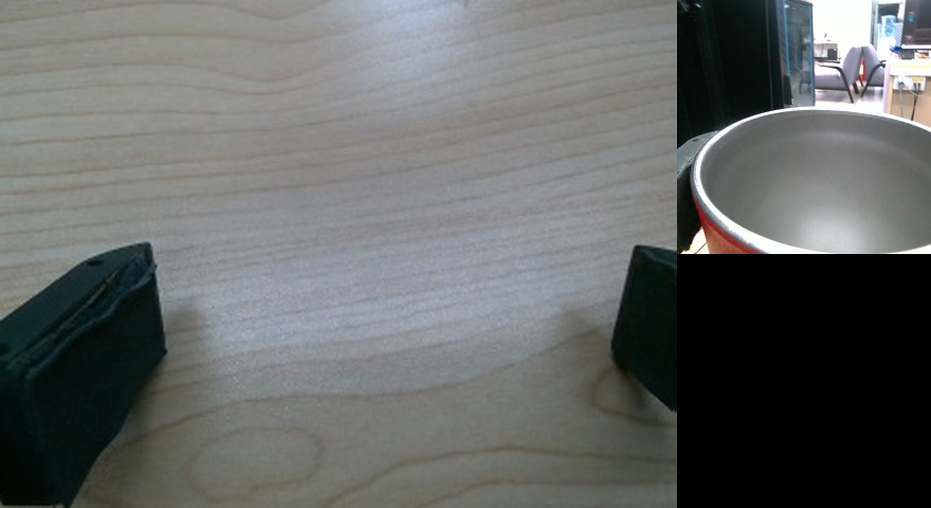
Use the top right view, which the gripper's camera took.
* **the spot at pixel x=689, y=18 distance from lens:** 1.2 m
* **estimated depth of the spot at pixel x=741, y=114:** 1.4 m
* **Distance (the spot at pixel x=741, y=114, the spot at pixel x=929, y=28):** 1.4 m
* **the spot at pixel x=834, y=22 distance from viewpoint:** 4.3 m
* **proximity winner the spot at pixel x=804, y=87 vs the spot at pixel x=859, y=29:** The spot at pixel x=804, y=87
